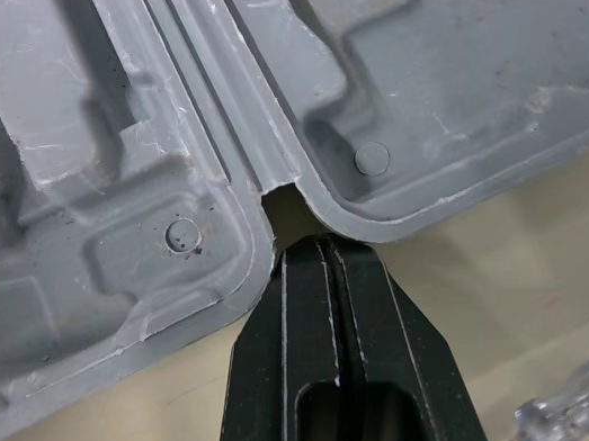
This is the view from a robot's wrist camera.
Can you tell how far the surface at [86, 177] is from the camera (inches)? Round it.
That's 3 inches.

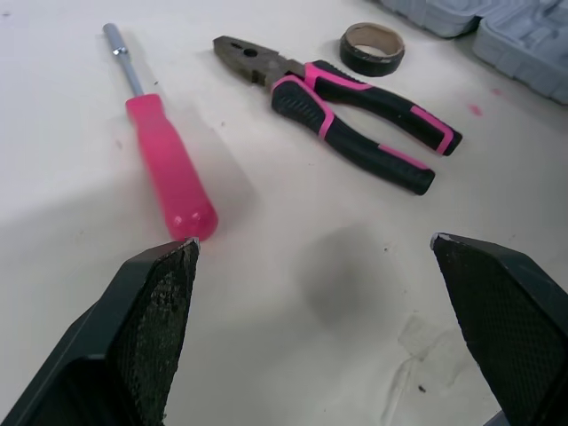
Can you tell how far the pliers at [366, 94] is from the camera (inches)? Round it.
That's 8 inches.

